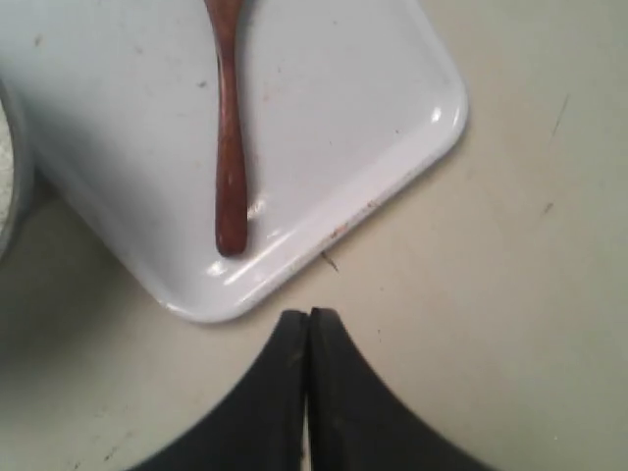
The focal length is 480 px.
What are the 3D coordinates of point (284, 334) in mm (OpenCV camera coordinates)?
(-6, 25, 100)

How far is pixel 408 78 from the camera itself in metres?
0.254

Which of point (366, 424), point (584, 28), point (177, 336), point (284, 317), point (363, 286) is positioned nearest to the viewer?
point (366, 424)

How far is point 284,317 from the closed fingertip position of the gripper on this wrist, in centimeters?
1.4

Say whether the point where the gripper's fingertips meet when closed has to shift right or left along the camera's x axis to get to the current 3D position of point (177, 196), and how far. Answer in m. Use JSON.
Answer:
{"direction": "left", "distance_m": 0.063}

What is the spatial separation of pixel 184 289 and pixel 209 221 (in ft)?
0.114

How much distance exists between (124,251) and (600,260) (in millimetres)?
278

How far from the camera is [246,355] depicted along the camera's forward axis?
24.7cm

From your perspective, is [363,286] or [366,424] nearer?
[366,424]

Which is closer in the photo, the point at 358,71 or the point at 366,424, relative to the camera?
the point at 366,424

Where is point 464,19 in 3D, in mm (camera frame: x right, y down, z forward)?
(82, -106, 264)

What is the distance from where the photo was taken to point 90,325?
22.5cm

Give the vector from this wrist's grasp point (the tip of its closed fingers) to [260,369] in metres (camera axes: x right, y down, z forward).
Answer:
(-0.009, -0.004, -0.033)

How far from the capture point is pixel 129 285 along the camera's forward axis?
0.228 m

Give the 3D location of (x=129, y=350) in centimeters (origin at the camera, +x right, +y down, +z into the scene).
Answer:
(-8.7, 6.4, 23.1)

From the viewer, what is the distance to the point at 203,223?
0.763 ft

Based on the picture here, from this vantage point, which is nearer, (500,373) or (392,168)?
(392,168)

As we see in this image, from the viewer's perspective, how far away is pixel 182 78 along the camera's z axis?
22.3 centimetres

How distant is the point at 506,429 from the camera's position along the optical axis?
0.296 meters

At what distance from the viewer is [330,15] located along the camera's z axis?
240 millimetres

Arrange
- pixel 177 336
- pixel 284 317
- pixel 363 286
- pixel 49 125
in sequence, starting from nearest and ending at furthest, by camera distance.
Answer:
1. pixel 284 317
2. pixel 49 125
3. pixel 177 336
4. pixel 363 286

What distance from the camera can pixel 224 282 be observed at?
235mm

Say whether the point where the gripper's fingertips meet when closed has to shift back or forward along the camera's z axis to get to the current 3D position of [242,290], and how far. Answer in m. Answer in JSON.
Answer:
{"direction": "forward", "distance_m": 0.115}

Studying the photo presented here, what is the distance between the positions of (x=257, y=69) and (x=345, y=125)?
5.2 cm

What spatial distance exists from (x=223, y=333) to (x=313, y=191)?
0.276ft

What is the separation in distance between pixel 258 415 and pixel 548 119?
0.271m

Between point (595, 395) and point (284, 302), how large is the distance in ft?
0.714
